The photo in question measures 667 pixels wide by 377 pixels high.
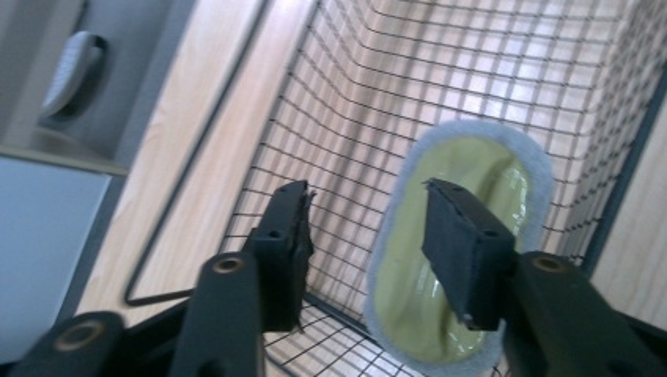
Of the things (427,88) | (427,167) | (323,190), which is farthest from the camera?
(323,190)

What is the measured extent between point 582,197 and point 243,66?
0.875ft

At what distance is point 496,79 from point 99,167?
1370 mm

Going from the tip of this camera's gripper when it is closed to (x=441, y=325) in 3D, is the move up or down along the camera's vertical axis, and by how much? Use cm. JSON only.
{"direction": "down", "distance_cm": 5.7}

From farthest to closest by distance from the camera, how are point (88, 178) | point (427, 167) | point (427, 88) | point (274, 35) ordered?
point (88, 178) → point (274, 35) → point (427, 88) → point (427, 167)

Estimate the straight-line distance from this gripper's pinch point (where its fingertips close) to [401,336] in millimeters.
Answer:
87

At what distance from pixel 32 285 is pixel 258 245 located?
58.28 inches

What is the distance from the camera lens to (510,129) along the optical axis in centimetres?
17.8

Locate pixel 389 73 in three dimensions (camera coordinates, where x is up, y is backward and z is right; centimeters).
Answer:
(7.9, -23.4, 3.8)

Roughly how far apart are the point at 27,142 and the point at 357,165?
4.044 feet

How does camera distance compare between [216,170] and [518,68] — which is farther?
[216,170]

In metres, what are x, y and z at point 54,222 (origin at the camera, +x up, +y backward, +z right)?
(-0.111, -1.125, -0.929)

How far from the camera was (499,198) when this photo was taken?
0.541 feet

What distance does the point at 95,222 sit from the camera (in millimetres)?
1232

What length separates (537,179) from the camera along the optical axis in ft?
0.550

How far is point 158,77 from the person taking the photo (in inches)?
53.02

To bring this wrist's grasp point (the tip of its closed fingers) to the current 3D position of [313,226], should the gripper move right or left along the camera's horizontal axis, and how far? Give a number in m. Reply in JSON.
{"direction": "left", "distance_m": 0.024}

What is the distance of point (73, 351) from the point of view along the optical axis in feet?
0.169

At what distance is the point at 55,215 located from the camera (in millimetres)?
1121

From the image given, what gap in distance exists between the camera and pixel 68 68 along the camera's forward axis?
1.421m

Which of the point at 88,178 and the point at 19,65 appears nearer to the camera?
the point at 19,65

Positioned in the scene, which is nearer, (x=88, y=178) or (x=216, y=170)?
(x=216, y=170)

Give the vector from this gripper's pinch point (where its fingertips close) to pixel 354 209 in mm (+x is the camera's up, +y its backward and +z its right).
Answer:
(-7, -117, 4)

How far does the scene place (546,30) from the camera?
0.196m

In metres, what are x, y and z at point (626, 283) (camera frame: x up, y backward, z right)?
(-0.046, -0.165, 0.143)

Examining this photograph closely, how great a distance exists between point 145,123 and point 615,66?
146.8cm

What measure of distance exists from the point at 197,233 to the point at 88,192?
1.158 meters
